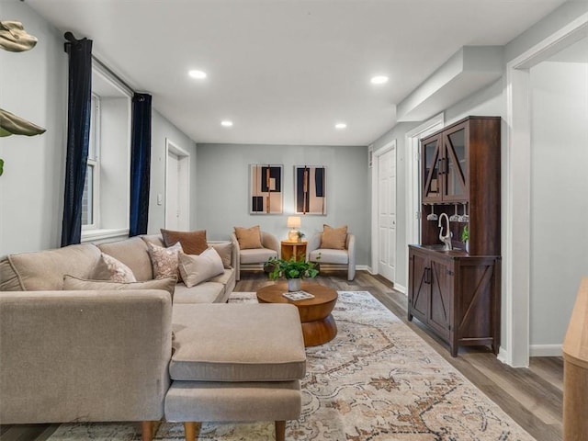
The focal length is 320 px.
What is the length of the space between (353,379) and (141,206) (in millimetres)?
2637

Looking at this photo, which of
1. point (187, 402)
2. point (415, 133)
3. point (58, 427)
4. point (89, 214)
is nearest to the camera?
point (187, 402)

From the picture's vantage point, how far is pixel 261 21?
217 centimetres

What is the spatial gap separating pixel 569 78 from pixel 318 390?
308 centimetres

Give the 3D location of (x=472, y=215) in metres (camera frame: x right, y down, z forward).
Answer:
(1.44, -0.04, 2.58)

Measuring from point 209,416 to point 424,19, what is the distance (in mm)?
2633

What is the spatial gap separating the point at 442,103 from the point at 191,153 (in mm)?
4190

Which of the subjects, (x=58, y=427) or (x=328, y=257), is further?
(x=328, y=257)

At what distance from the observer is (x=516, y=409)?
186 centimetres

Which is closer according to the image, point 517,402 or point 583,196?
point 517,402

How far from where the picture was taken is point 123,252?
103 inches

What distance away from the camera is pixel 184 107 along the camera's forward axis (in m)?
4.01

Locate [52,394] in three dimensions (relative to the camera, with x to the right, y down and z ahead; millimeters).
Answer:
(-1052, 760, 1400)

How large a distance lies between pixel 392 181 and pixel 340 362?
3.49m

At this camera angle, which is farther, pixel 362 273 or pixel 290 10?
pixel 362 273

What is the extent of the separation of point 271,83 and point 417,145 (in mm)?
2282

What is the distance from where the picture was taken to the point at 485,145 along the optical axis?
2.57m

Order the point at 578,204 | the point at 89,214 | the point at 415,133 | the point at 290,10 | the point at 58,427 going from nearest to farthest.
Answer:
the point at 58,427 → the point at 290,10 → the point at 578,204 → the point at 89,214 → the point at 415,133

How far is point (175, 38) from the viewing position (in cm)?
239

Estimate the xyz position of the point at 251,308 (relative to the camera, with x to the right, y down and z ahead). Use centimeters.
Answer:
(-28, 58, 211)

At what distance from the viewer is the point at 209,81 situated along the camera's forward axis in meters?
3.17

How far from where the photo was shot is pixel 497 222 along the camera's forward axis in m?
2.59

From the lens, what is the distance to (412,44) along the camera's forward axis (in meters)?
2.47
